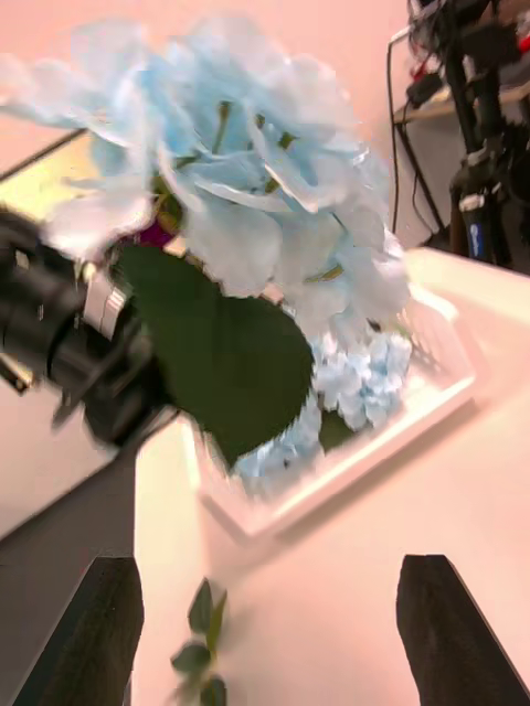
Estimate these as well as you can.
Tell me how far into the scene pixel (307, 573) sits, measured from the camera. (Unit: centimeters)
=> 47.7 centimeters
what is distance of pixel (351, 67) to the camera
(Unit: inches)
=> 76.9 inches
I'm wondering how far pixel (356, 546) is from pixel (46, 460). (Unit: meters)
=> 2.472 meters
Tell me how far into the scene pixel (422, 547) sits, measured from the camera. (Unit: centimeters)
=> 42.5 centimeters
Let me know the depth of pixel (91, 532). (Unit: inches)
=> 86.2 inches
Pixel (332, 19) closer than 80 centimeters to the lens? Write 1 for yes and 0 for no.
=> 0
